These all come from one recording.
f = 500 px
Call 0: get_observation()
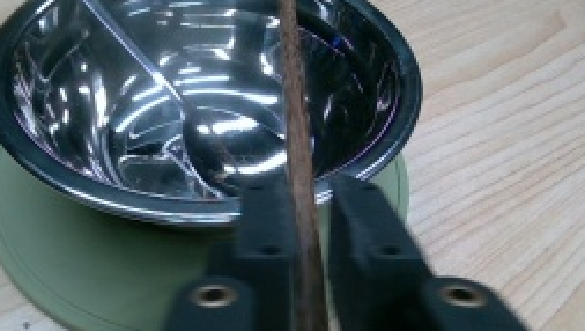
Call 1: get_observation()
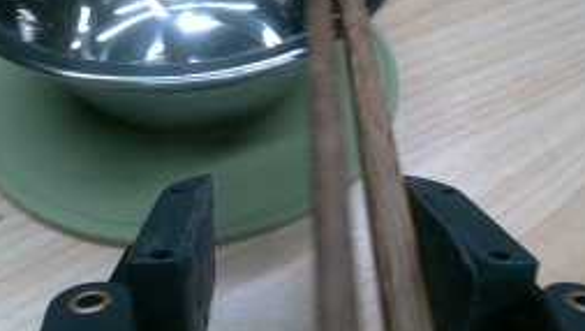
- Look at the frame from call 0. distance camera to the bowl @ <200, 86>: 20.0 cm.
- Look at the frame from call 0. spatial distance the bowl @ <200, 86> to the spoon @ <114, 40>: 3.6 cm.
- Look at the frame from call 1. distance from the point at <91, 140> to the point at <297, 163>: 7.0 cm.
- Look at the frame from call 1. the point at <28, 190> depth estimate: 15.1 cm.
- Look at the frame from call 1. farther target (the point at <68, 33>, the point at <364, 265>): The point at <68, 33>.
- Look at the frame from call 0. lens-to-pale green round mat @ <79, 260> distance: 15.8 cm.
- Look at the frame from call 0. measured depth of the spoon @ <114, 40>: 18.5 cm.
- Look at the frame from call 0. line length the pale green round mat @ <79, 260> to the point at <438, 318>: 12.8 cm.
